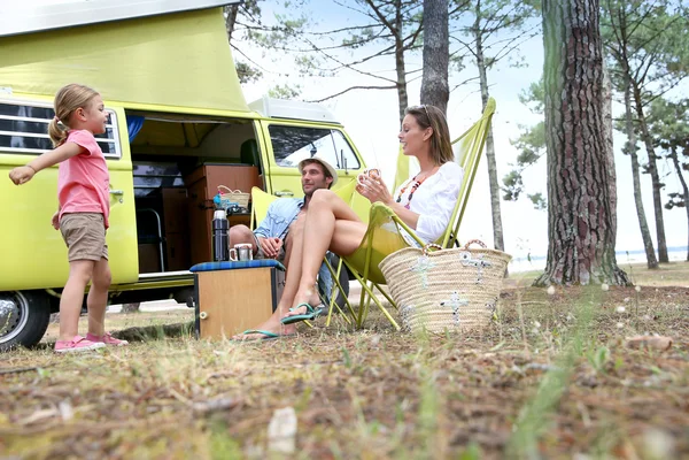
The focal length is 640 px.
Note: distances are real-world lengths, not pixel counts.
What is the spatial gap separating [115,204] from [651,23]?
46.1 feet

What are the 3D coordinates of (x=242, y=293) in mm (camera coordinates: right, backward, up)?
(-472, -2984, -296)

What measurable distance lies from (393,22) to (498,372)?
10.3 meters

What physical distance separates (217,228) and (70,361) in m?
1.18

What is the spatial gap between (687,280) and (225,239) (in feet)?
23.2

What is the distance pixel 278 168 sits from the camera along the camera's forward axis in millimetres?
4758

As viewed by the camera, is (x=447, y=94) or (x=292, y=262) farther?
(x=447, y=94)

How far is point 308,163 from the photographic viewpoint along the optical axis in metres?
3.71

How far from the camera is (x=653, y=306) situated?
148 inches

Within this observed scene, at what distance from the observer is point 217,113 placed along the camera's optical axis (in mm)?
4508

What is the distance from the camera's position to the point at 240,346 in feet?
7.07

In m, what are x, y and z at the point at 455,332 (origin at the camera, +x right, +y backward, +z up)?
(0.43, -2.48, -0.40)

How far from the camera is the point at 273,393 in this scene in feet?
4.27

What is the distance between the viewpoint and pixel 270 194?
436cm

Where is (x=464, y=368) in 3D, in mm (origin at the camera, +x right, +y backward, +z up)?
(283, -1515, -326)

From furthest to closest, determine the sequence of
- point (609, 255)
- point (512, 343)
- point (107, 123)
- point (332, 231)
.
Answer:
1. point (609, 255)
2. point (107, 123)
3. point (332, 231)
4. point (512, 343)

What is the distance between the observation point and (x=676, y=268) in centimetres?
1269

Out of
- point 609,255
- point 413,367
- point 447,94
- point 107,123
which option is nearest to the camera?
point 413,367

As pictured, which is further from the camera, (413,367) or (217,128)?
(217,128)

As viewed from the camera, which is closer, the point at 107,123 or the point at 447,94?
the point at 107,123

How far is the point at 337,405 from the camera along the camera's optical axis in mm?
1183

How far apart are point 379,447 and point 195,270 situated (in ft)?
7.26

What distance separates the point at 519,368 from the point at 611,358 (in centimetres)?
26
